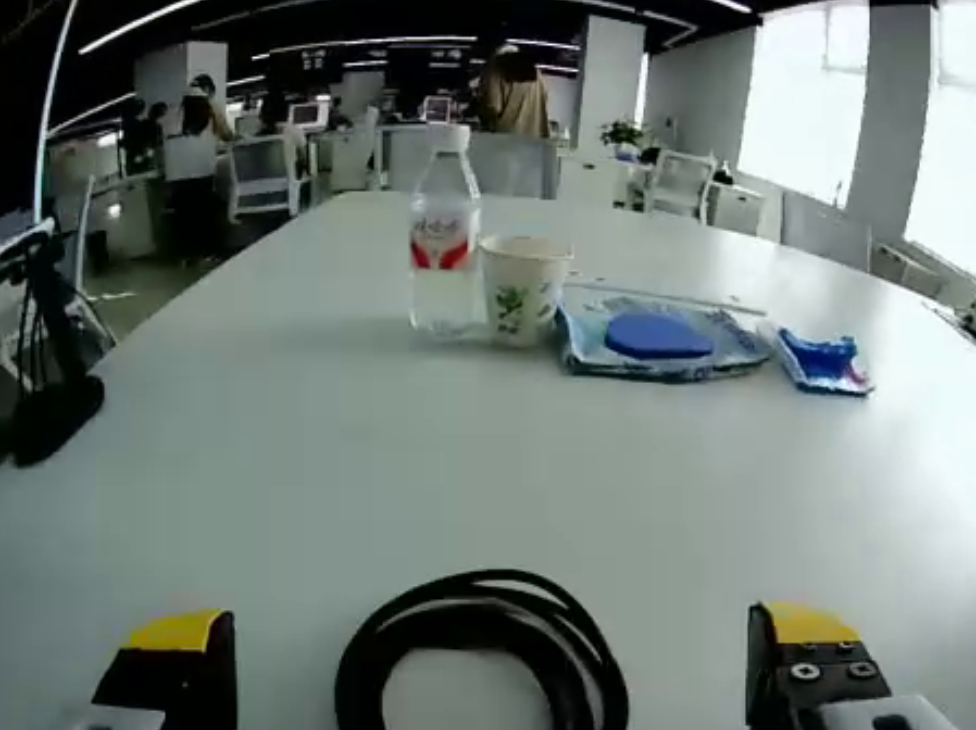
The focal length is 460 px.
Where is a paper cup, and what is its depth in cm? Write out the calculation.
Location: (524, 266)
Endpoints: (485, 292), (559, 292)
Apparent size = 559 - 485 = 74 px
Actual size ≈ 5.8 cm
Distance from the camera = focal length × actual size / apparent size = 460 × 5.8 / 74 = 36.1 cm
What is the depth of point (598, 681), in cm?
15.6
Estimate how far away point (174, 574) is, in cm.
17.5
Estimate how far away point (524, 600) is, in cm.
18.0
